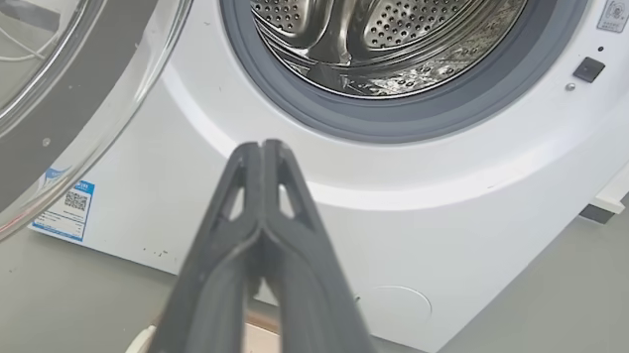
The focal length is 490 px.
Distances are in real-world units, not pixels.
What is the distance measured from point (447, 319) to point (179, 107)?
0.476 metres

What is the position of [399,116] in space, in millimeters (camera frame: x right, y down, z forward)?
(93, -67, 549)

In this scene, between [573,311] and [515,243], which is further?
[573,311]

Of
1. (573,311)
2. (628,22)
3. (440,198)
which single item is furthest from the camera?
(573,311)

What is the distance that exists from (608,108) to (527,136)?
0.080 metres

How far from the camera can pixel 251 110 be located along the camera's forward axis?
20.86 inches

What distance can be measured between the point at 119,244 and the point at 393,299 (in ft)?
1.229

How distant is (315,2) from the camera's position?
83.3cm

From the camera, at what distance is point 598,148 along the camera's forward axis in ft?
1.756

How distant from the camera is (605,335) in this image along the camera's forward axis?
102.3 centimetres

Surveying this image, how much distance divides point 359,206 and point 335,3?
16.63 inches

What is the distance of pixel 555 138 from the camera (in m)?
0.544

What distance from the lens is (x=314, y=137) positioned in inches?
21.70

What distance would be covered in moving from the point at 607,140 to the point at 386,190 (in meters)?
0.234

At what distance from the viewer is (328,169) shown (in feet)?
1.890

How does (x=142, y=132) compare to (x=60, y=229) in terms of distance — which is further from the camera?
(x=60, y=229)

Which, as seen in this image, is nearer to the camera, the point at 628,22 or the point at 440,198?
the point at 628,22

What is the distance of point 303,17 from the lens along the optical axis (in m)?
0.847

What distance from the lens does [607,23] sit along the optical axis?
0.472 metres

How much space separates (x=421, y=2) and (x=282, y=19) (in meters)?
0.239

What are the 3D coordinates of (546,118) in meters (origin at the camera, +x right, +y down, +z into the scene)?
(0.244, -0.062, 0.535)

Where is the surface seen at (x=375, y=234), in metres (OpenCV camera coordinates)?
(0.073, 0.070, 0.620)

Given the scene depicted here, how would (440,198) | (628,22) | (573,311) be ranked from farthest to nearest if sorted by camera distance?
(573,311), (440,198), (628,22)
